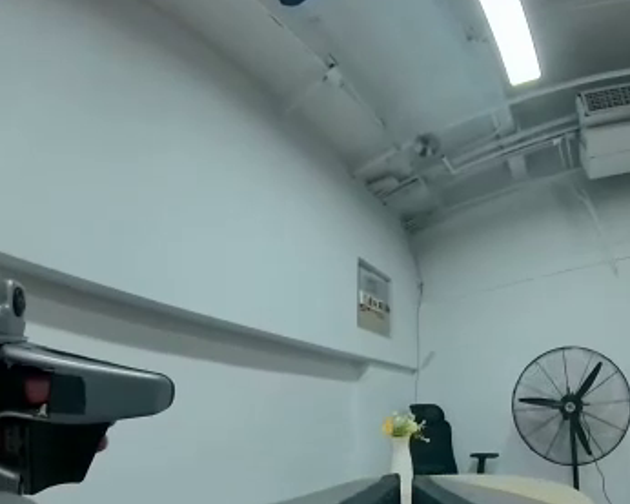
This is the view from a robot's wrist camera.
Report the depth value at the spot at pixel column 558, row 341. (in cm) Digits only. 165.0
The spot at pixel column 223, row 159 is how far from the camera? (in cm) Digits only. 173.0
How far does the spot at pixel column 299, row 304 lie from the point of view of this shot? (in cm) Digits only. 173.5
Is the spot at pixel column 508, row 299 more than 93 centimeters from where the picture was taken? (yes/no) yes
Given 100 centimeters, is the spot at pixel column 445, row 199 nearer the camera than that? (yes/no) no
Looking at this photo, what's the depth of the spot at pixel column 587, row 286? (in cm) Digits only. 165.8
